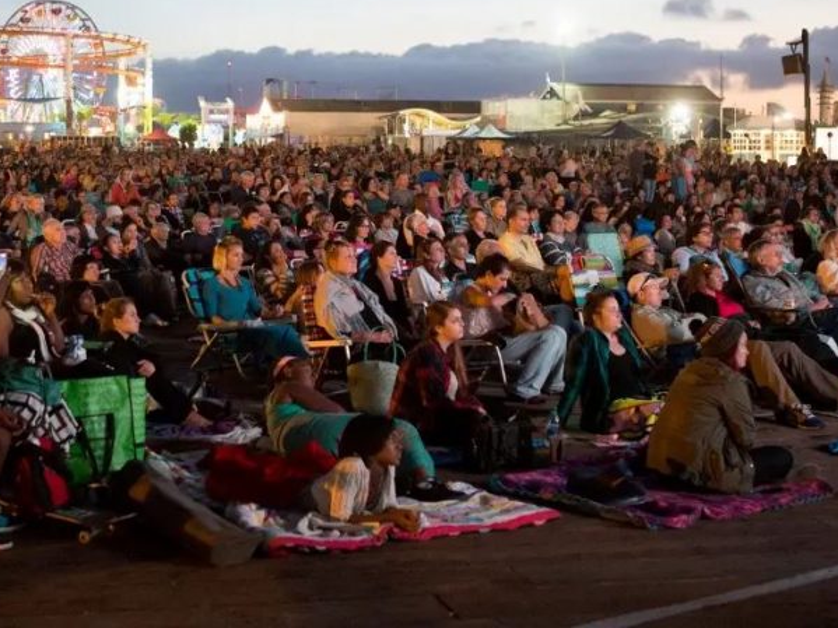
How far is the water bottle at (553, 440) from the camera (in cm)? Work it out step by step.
Edge pixels: (551, 412), (557, 462)
Real span: about 27.6 cm
Span in the image = sqrt((557 - 551)^2 + (462 - 412)^2) = 50 px
Focal length: about 1250 px
Distance from the camera = focal length * real span / span in the image = 1250 * 27.6 / 50 = 690.0 cm
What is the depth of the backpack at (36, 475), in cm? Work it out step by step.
Edge pixels: (31, 443), (31, 519)
Real span: about 33.8 cm
Span in the image = 519 - 443 = 76 px
Distance from the camera = focal length * real span / span in the image = 1250 * 33.8 / 76 = 555.9 cm
